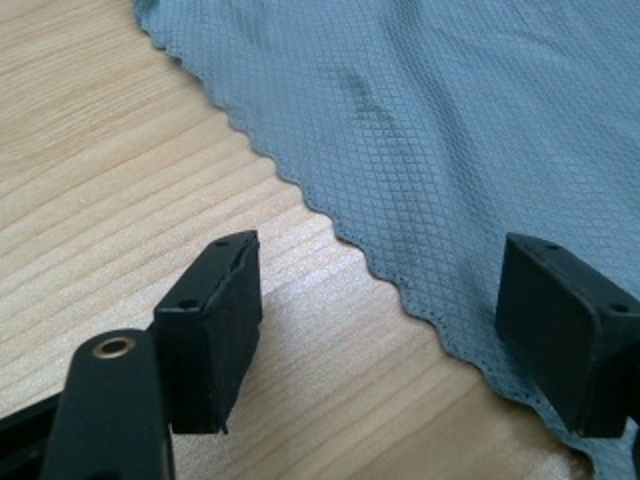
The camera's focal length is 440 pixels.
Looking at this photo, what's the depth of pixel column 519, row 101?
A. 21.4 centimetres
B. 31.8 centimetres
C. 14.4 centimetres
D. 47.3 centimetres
C

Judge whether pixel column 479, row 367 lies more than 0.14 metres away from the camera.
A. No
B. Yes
A

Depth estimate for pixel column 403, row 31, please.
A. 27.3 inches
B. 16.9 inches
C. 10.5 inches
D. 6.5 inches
D

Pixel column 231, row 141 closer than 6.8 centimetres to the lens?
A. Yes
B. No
B

